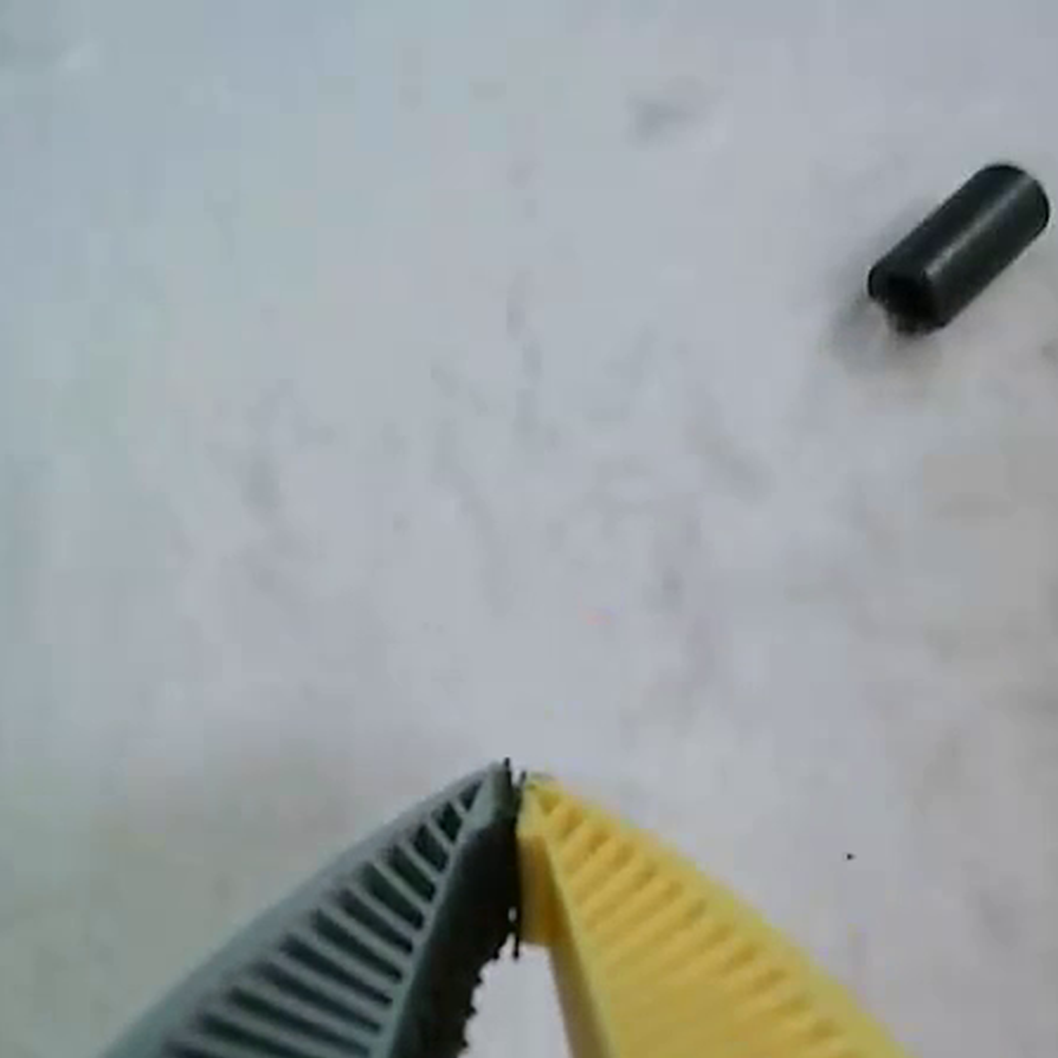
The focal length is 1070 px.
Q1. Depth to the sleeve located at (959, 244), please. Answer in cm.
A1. 19.5 centimetres

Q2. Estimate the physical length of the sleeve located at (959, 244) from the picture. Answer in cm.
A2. 3.6 centimetres

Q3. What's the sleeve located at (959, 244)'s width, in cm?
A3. 1.7 centimetres

